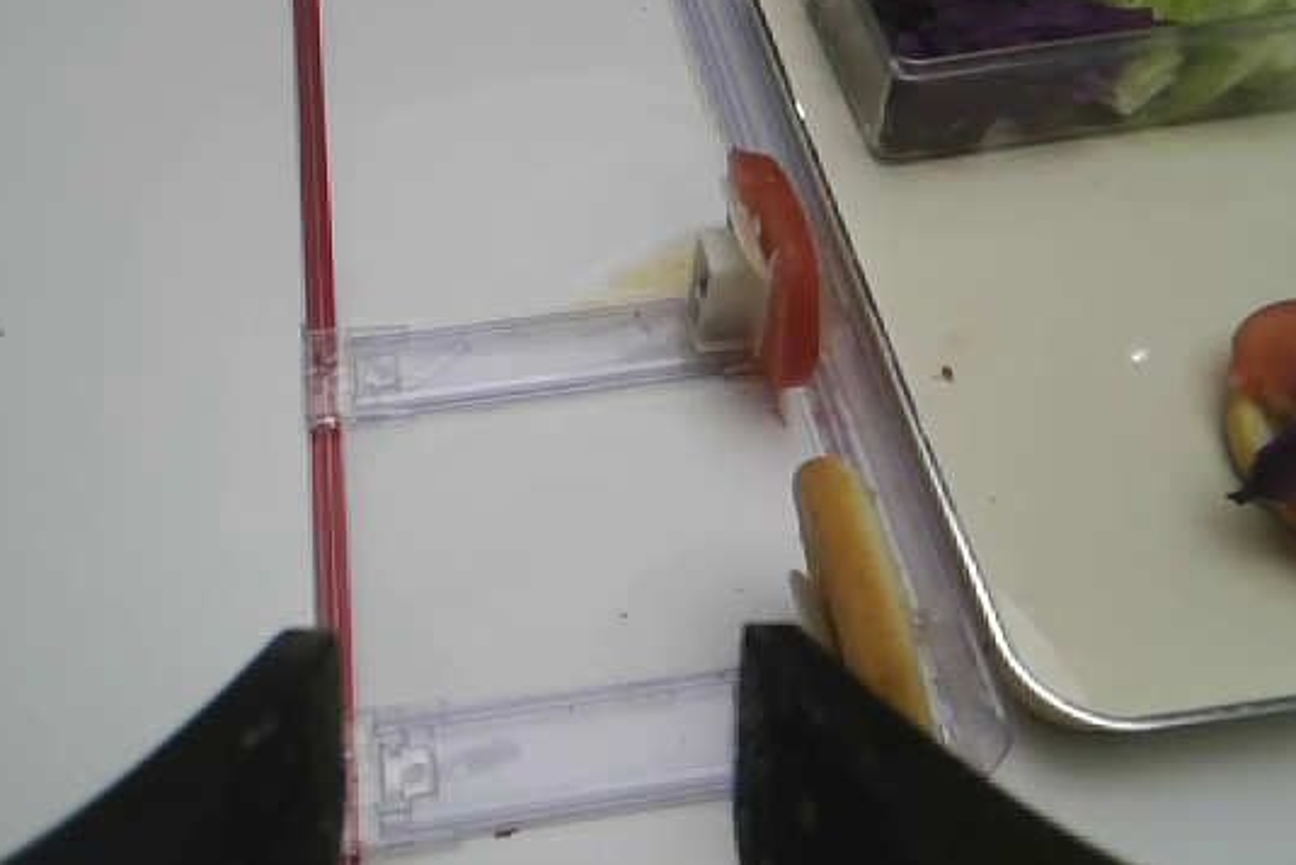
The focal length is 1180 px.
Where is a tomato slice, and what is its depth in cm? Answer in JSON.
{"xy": [790, 335], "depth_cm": 36.3}
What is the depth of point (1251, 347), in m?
0.380
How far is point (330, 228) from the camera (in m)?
0.449
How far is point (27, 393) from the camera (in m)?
0.411
